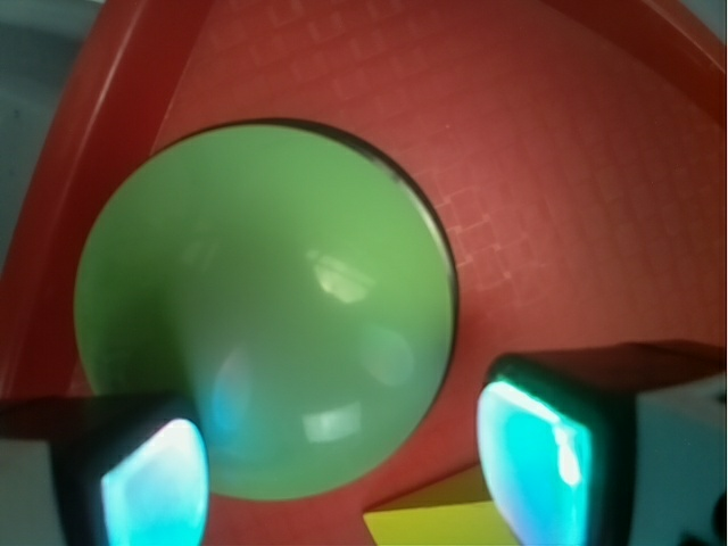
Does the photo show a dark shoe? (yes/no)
no
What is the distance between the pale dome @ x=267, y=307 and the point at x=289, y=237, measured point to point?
0.013 m
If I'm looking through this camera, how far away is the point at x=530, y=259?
0.098 m
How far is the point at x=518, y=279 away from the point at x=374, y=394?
0.056 m
